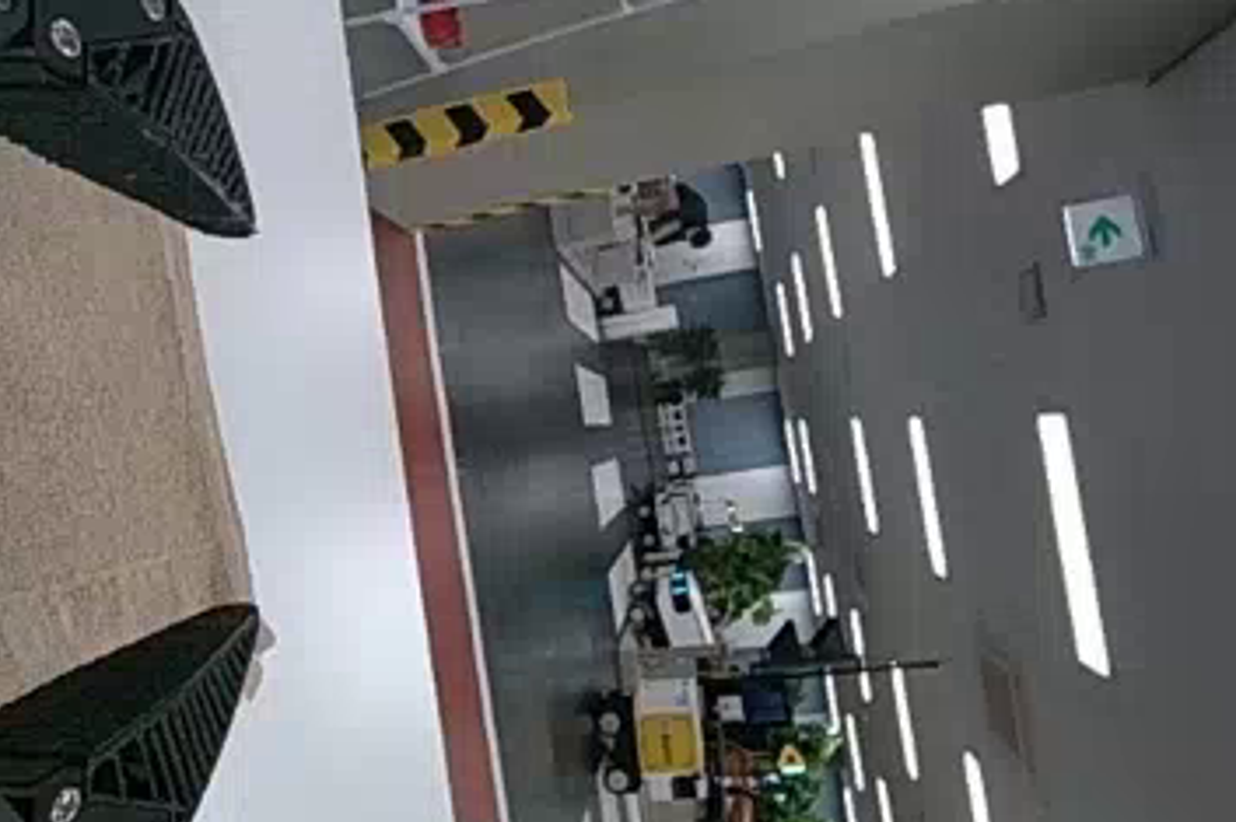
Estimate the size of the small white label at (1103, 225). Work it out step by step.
Physical size ≈ 22.5 cm
Edges: (1099, 200), (1111, 261)
Size in the image = √((1111 − 1099)² + (261 − 200)²) = 62 px
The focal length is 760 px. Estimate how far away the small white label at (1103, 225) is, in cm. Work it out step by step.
Depth = focal length × physical size ÷ size in the image = 760 × 22.5 ÷ 62 = 275.8 cm
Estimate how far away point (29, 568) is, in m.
0.250
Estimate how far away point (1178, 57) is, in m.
2.375
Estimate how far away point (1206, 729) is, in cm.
283.3
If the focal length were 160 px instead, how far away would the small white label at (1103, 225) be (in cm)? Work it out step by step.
Depth = focal length × physical size ÷ size in the image = 160 × 22.5 ÷ 62 = 58.1 cm
